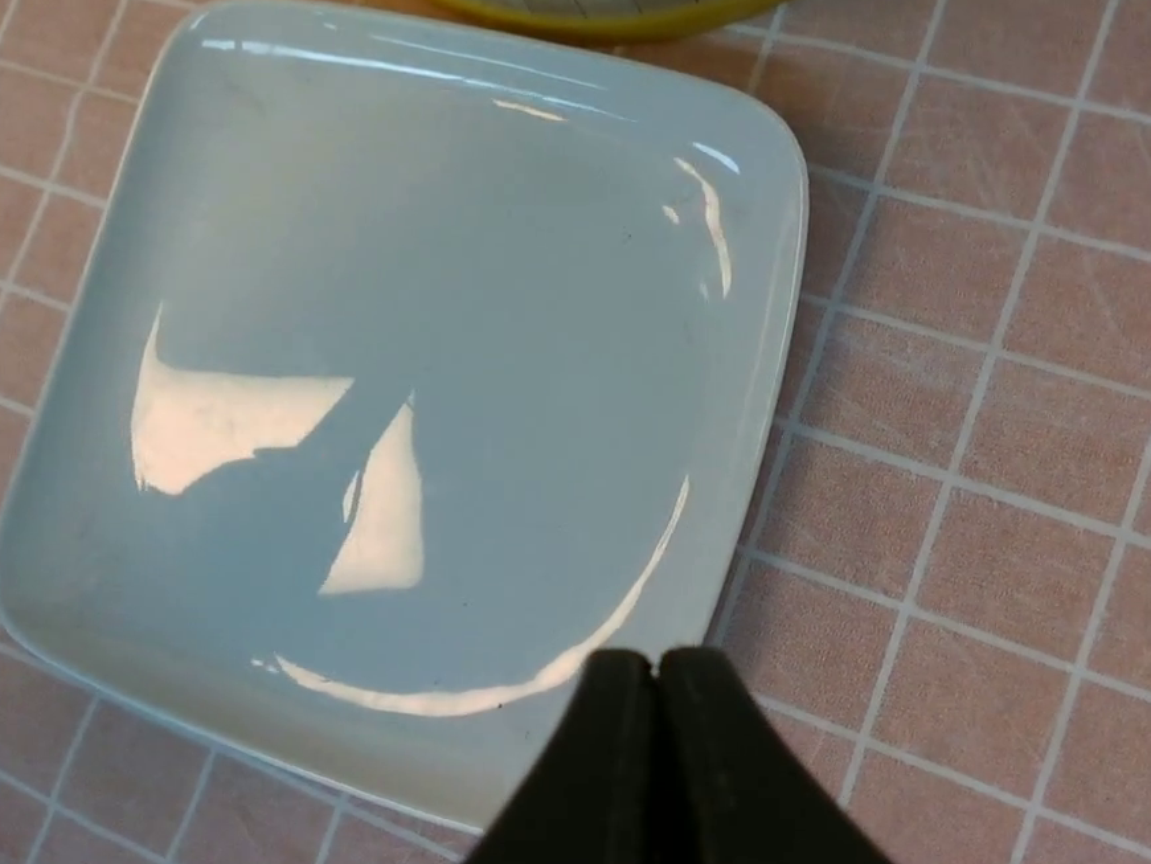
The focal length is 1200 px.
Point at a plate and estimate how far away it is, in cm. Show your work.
Position in the image: (380, 490)
Endpoints: (286, 768), (535, 42)
Size in pixels = sqrt((535 - 286)^2 + (768 - 42)^2) = 768 px
Actual size ≈ 23.9 cm
Distance from the camera = focal length * actual size / size in pixels = 1200 * 23.9 / 768 = 37.3 cm
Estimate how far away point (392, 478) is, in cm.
38.6
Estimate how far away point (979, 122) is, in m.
0.360
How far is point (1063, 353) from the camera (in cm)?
34.4
